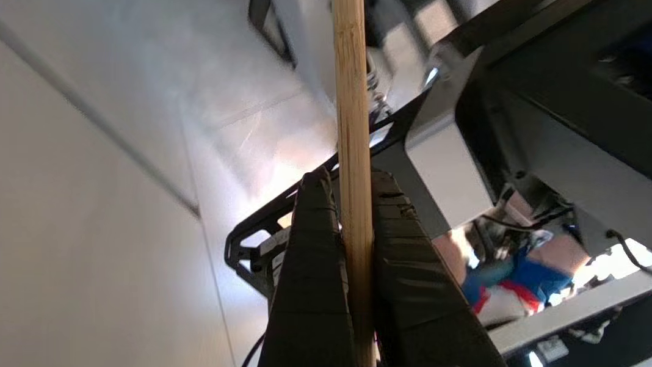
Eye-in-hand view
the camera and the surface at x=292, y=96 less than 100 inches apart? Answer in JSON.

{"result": true}

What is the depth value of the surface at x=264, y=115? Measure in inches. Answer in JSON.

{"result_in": 49.8}

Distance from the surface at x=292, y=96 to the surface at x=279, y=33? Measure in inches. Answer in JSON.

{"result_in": 17.2}

